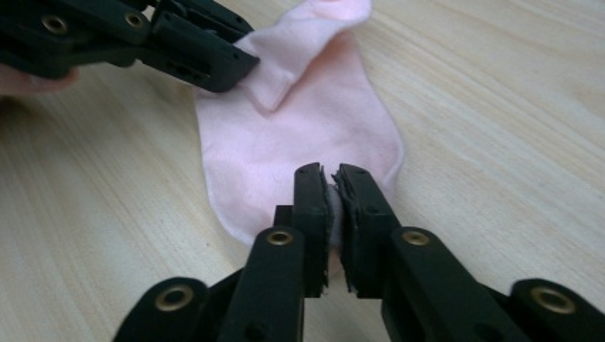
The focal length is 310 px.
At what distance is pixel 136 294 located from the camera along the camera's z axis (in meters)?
0.118

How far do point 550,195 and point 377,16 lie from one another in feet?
0.350

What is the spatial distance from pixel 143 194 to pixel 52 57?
0.061 m

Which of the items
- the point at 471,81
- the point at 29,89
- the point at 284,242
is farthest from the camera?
the point at 471,81

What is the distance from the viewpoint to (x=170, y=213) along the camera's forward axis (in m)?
0.127

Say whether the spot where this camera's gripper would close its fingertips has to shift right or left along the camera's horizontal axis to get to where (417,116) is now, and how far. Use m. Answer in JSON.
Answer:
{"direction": "right", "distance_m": 0.039}

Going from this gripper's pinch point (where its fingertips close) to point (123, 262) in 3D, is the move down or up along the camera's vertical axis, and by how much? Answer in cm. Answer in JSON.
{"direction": "down", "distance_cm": 2.8}

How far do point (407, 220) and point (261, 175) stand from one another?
56 millimetres

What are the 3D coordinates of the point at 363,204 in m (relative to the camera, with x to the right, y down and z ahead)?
(0.015, 0.008, 0.074)

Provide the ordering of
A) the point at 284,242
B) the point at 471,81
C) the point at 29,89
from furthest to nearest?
the point at 471,81, the point at 29,89, the point at 284,242

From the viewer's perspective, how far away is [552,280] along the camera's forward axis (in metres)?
0.101

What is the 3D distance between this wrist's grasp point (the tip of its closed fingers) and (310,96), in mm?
41

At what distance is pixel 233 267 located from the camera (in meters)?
0.111

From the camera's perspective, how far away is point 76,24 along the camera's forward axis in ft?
0.300

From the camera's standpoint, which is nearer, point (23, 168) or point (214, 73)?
point (214, 73)

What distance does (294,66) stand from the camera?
114 millimetres

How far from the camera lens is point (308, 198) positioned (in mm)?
77

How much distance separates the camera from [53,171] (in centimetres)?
14.3

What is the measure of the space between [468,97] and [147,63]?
127mm

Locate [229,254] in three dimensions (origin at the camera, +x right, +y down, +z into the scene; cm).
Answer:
(-2.6, 3.0, 11.2)

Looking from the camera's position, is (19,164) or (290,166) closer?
(290,166)

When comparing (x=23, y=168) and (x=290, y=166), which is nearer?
(x=290, y=166)

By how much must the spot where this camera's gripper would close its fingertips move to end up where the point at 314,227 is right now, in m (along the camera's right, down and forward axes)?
(-0.006, 0.005, -0.041)

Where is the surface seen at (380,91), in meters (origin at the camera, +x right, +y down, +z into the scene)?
(0.034, -0.035, 0.134)

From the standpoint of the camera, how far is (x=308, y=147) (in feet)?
0.375

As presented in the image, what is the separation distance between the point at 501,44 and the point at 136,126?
170mm

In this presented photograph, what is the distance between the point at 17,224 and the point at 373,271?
15.5 centimetres
